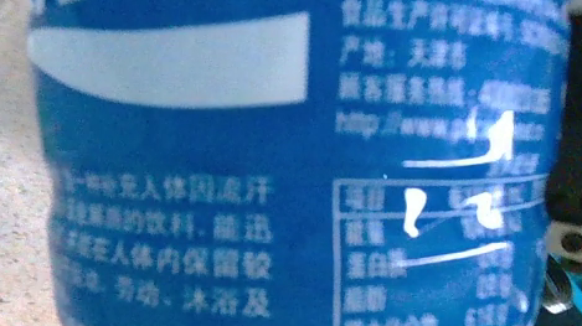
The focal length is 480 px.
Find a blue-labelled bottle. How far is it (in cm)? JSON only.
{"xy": [300, 93], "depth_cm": 5.2}
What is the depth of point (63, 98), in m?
0.061
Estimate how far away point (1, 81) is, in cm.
44.5
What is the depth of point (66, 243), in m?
0.064
